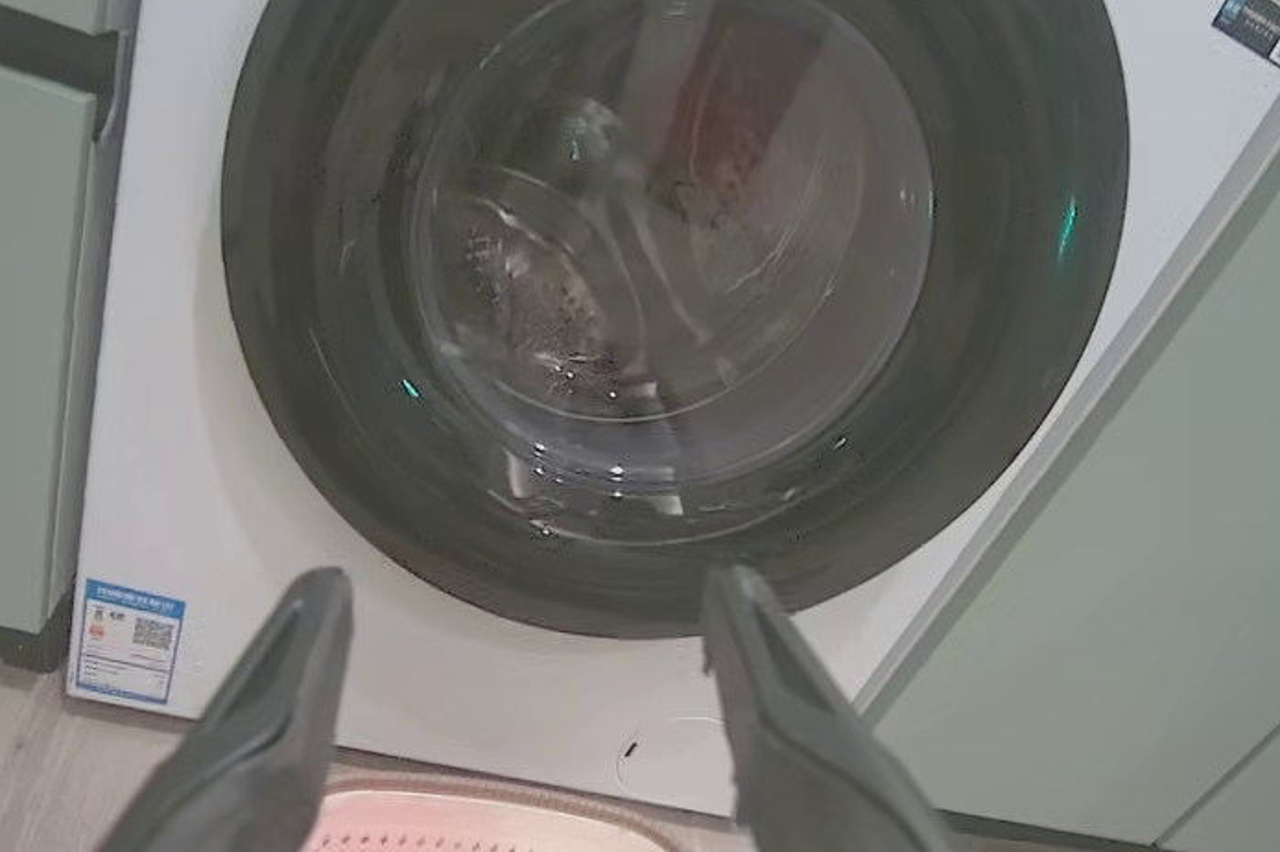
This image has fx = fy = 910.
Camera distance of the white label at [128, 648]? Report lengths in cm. Approximately 67.4 cm
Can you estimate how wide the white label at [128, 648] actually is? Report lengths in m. Approximately 0.071 m
